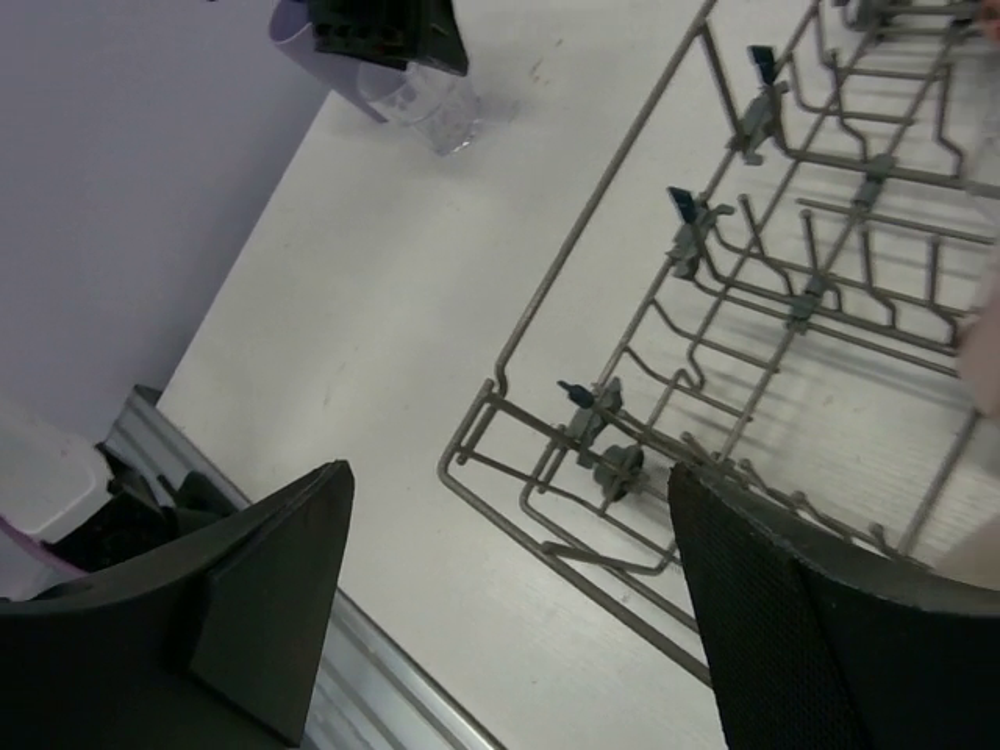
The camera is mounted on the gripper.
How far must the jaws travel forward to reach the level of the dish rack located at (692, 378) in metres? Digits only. 0.167
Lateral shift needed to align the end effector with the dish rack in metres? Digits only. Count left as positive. -0.114
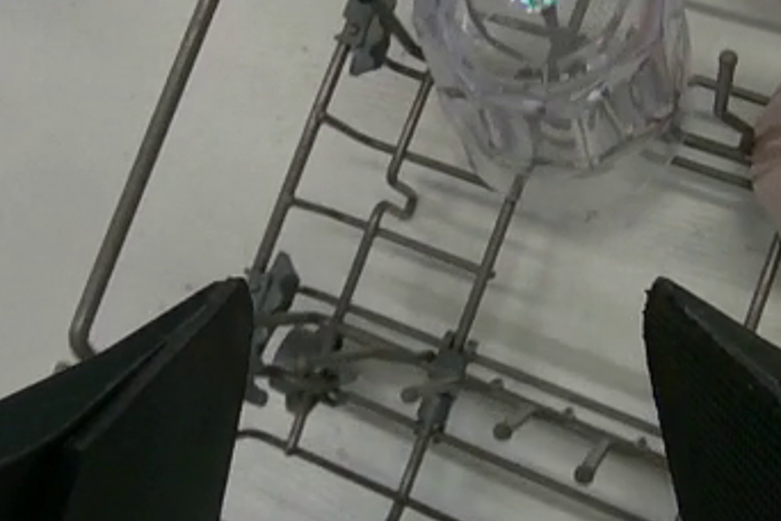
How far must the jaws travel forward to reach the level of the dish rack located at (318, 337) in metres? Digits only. 0.081
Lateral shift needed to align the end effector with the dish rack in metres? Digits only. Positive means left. +0.047
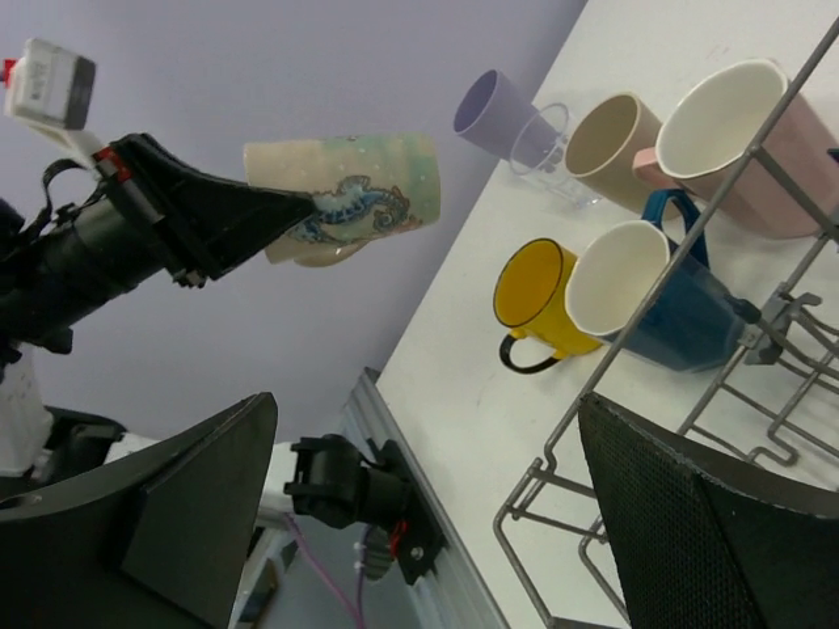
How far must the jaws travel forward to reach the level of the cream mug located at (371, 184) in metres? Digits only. 0.232
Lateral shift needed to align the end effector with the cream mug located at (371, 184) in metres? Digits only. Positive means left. +0.041
